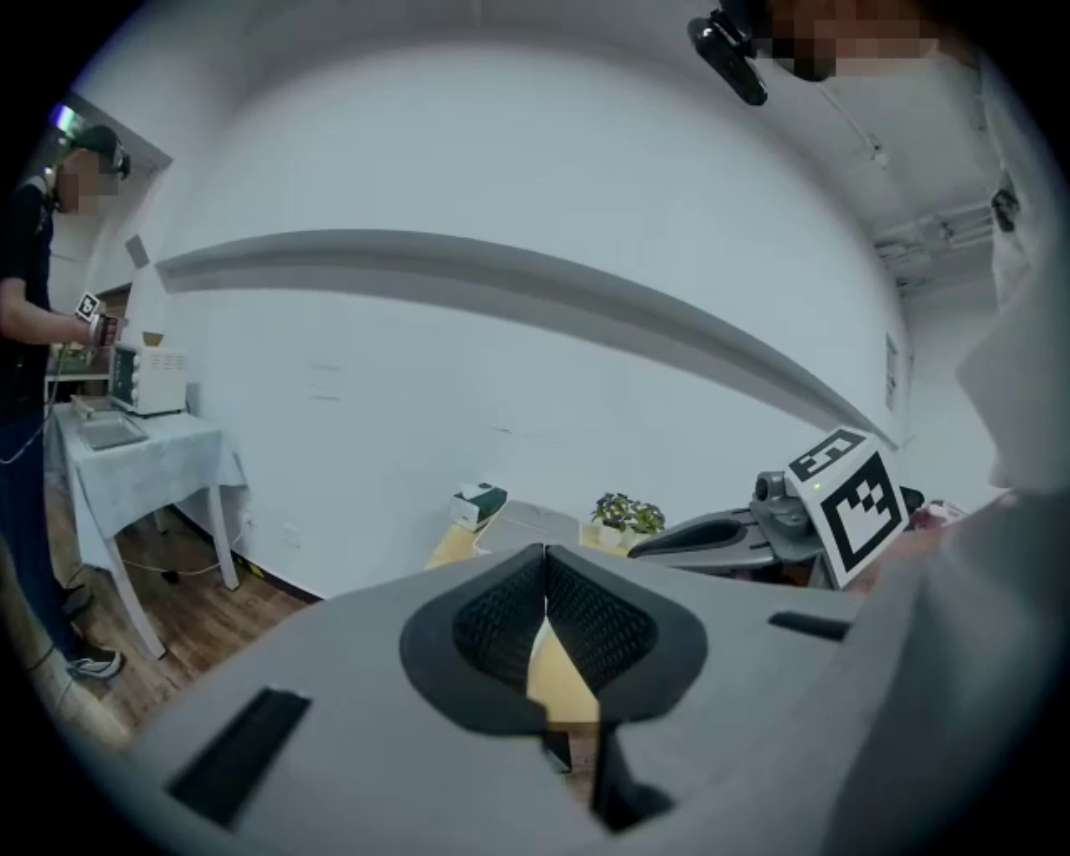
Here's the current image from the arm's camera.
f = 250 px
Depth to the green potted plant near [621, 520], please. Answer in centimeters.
64.2 centimeters
